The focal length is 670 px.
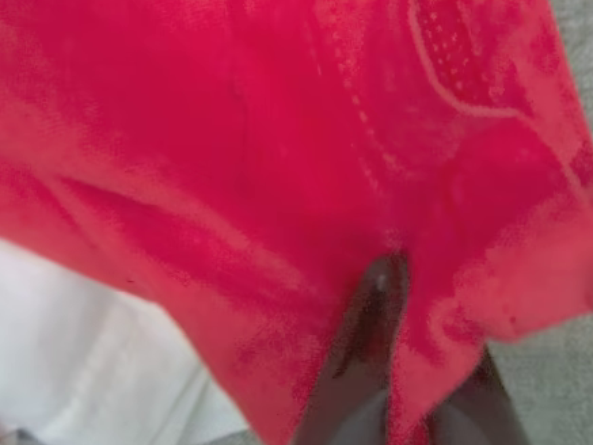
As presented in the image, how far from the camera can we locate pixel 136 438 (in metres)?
0.121

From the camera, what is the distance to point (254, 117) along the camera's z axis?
0.341 ft

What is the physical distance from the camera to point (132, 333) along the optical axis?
11.7 centimetres

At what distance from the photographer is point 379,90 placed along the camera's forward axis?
0.320 feet

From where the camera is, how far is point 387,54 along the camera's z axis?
9.6 centimetres

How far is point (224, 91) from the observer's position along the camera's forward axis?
4.11 inches

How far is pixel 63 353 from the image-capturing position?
0.362ft

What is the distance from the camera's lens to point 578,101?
9.5 centimetres
